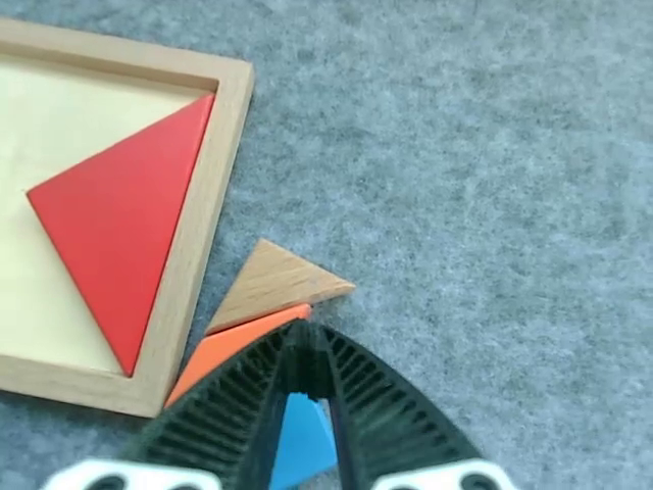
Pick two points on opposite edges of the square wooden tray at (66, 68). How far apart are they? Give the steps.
Physical size ≈ 12.1 cm
Edge pixels: (62, 400), (128, 40)
Size in the image = √((128 − 62)² + (400 − 40)²) = 366 px
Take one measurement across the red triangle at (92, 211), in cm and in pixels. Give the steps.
Physical size ≈ 4.8 cm
Edge pixels: (27, 192), (172, 235)
Size in the image = √((172 − 27)² + (235 − 192)²) = 151 px
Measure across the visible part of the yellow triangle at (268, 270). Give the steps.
Physical size ≈ 2.3 cm
Edge pixels: (260, 240), (280, 310)
Size in the image = √((280 − 260)² + (310 − 240)²) = 73 px
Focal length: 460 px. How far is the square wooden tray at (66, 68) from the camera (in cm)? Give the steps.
Distance from the camera = focal length × physical size / size in the image = 460 × 12.1 / 366 = 15.2 cm
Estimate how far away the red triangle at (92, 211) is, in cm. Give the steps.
Distance from the camera = focal length × physical size / size in the image = 460 × 4.8 / 151 = 14.6 cm
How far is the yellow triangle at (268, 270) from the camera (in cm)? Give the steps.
Distance from the camera = focal length × physical size / size in the image = 460 × 2.3 / 73 = 14.5 cm
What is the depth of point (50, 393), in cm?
13.2
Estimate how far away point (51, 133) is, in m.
0.159
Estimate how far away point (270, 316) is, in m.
0.138
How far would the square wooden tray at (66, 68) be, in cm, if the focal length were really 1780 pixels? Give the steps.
Distance from the camera = focal length × physical size / size in the image = 1780 × 12.1 / 366 = 58.8 cm
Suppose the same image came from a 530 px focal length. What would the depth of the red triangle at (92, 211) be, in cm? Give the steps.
Distance from the camera = focal length × physical size / size in the image = 530 × 4.8 / 151 = 16.8 cm
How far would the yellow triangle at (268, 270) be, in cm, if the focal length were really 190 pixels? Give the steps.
Distance from the camera = focal length × physical size / size in the image = 190 × 2.3 / 73 = 6.0 cm
